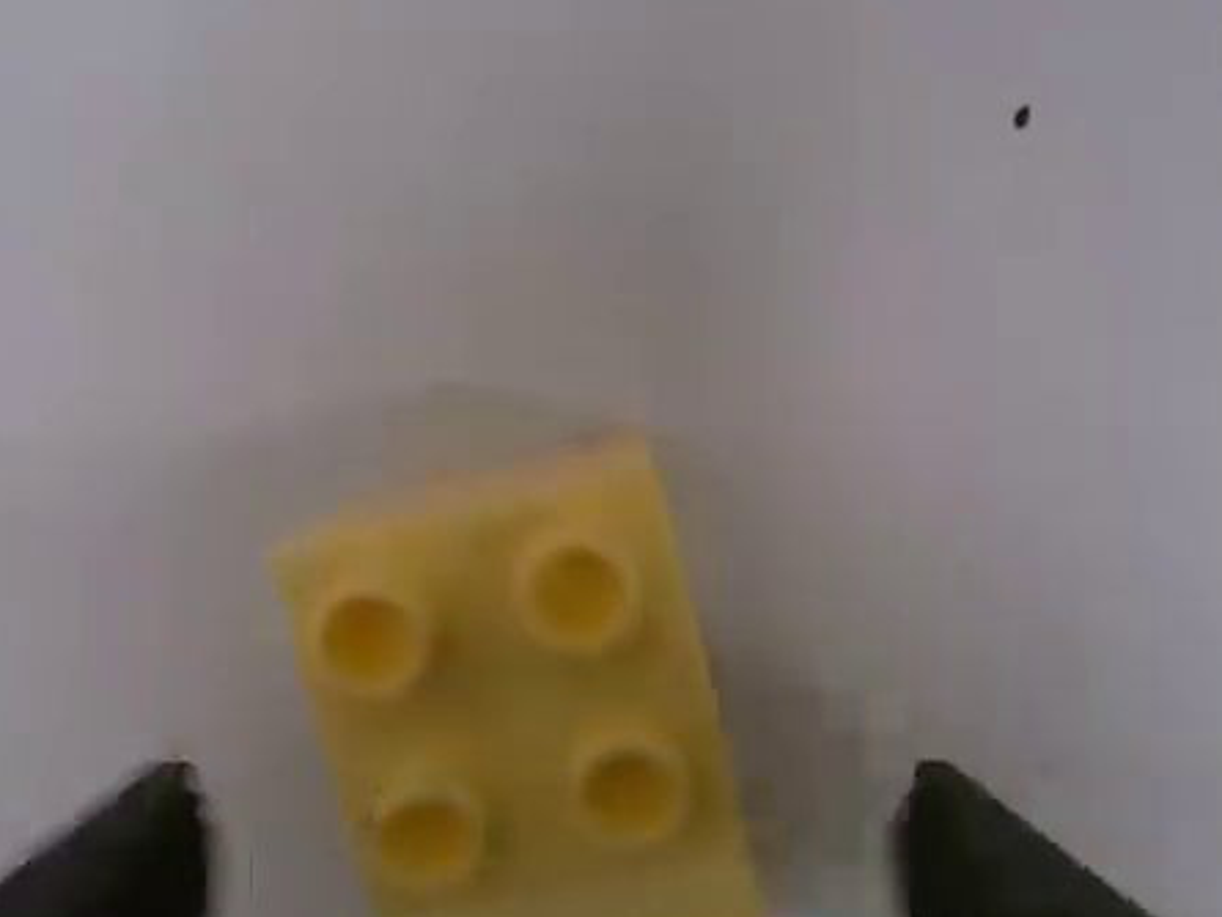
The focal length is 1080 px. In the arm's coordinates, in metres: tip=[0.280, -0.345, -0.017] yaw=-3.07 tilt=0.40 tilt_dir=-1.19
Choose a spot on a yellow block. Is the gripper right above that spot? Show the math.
Yellow block: at (520, 728)
Going straight down, the gripper lands at: (542, 824)
Error right in the image ≈ 0.000 m
Error up in the image ≈ 0.012 m
Image right, in the arm's axes = (cos(yaw), sin(yaw)) = (cos(-3.07), sin(-3.07)) = (-0.997, -0.072)
Image up, in the arm's axes = (-sin(yaw), cos(yaw)) = (0.072, -0.997)
Move = error right · image right + error up · image up = 0.000 · (-0.997, -0.072) + 0.012 · (0.072, -0.997) = (0.001, -0.012) m
Target = tip + move = (0.280, -0.345) + (0.001, -0.012) = (0.281, -0.357) m
Length of the move = √(0.001² + (-0.012)²) = 0.012 m
Lined up (within 0.02 m)? 0.012 < 0.02, so yes
